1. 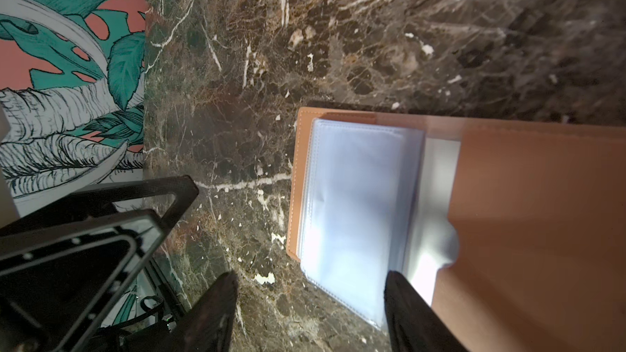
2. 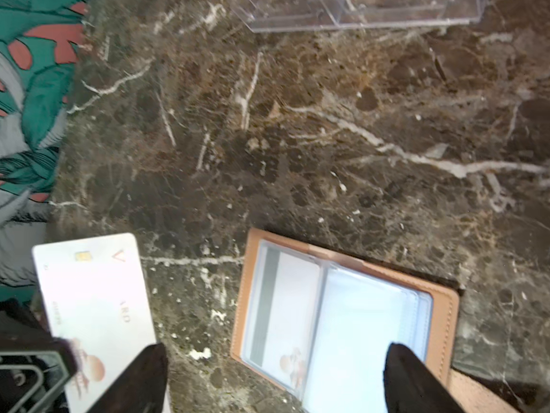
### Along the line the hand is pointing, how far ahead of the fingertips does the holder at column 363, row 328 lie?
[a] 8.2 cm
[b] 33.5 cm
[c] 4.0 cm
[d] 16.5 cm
a

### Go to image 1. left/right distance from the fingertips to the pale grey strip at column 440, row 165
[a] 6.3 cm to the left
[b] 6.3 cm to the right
b

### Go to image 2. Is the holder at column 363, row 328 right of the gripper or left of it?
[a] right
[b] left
a

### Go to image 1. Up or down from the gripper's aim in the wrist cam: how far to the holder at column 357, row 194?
0.7 cm up

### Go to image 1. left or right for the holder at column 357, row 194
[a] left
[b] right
b

